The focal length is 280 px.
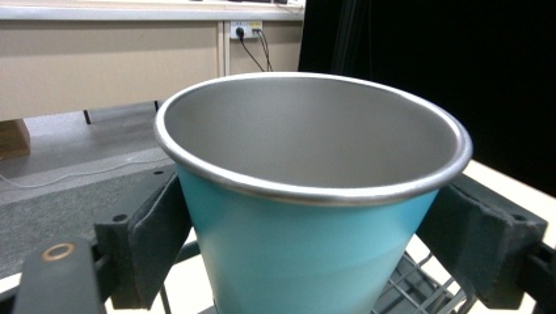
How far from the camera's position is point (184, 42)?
1332 millimetres

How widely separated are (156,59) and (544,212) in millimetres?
1411

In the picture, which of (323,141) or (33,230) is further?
(33,230)

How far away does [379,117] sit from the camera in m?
0.104

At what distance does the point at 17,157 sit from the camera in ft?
4.804

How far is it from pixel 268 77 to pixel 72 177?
1.602 metres

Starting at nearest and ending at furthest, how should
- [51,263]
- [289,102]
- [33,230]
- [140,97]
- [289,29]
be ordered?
1. [51,263]
2. [289,102]
3. [33,230]
4. [140,97]
5. [289,29]

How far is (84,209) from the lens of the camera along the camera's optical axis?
1193mm

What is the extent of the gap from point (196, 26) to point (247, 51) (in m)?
0.290

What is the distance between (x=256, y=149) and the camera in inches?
4.93

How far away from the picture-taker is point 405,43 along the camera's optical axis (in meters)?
1.075

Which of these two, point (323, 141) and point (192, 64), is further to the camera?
point (192, 64)

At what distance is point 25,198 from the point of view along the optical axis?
121.9 cm

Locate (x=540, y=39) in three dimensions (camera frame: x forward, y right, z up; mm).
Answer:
(751, 702, 311)

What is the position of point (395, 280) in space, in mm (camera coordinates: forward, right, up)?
(213, 90, -94)

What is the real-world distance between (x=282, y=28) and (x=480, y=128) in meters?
1.071

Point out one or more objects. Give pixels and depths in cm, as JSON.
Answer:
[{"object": "teal cup", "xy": [308, 255], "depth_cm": 5.8}]

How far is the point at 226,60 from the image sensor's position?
1.464 m
